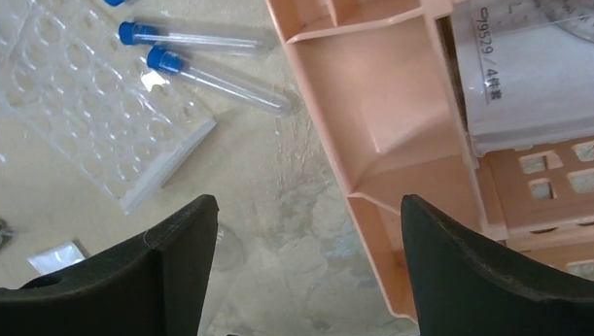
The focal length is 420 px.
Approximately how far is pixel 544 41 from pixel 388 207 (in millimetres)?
93

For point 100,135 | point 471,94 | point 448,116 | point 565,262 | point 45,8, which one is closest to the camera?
point 471,94

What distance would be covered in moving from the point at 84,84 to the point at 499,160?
243mm

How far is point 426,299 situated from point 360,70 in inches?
4.45

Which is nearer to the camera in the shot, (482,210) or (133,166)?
(482,210)

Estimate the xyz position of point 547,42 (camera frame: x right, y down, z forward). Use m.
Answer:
(0.100, -0.050, 0.163)

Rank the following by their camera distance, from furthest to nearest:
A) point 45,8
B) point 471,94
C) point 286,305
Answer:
point 286,305 → point 45,8 → point 471,94

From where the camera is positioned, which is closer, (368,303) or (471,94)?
(471,94)

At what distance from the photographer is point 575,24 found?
16.0 cm

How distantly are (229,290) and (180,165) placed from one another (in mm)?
110

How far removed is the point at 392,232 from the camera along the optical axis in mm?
236

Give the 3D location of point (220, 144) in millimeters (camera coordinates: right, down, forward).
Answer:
(-48, -15, 265)

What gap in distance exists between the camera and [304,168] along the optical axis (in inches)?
10.14

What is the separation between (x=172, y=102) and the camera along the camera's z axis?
25.8cm

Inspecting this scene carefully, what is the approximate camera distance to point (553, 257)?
0.719 ft

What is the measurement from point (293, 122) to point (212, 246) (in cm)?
11.7

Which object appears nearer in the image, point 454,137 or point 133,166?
point 454,137

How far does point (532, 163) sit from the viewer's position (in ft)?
0.55

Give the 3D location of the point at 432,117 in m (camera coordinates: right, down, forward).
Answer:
(0.064, -0.024, 0.196)

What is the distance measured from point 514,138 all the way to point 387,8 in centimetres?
7.3

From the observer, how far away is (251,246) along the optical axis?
300mm

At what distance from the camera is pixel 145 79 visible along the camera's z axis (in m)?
0.26

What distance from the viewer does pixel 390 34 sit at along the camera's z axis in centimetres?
18.4
